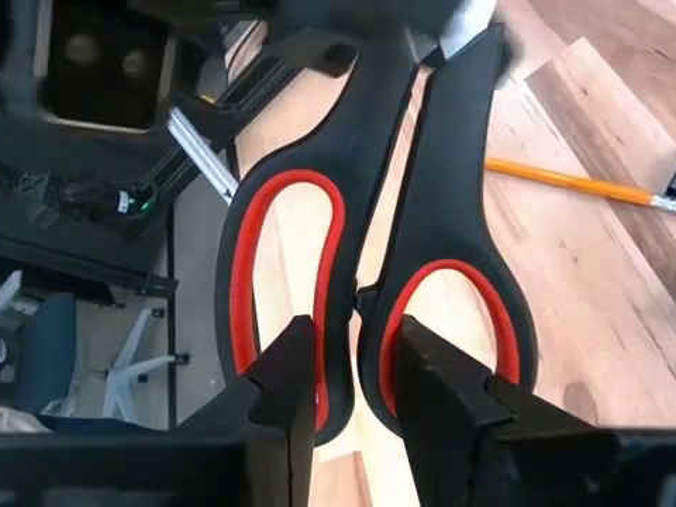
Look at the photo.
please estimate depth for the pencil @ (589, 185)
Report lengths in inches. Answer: 11.1
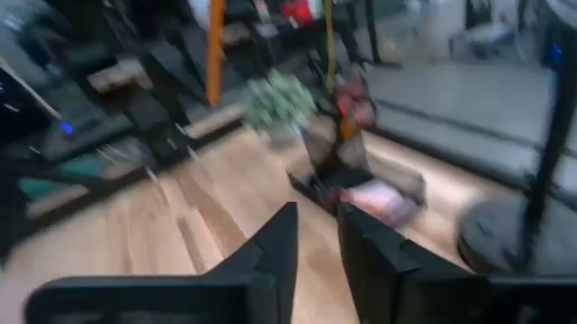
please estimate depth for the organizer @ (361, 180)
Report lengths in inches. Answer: 18.3
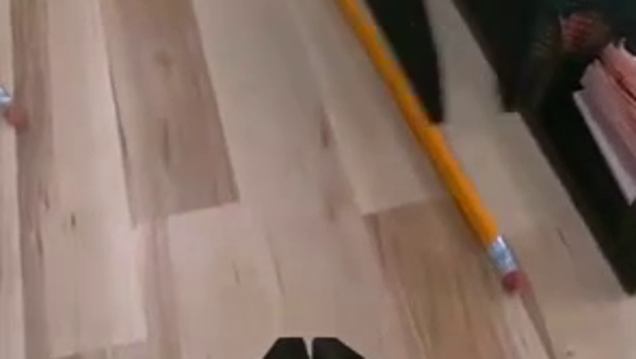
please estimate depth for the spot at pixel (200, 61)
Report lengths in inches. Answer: 12.4
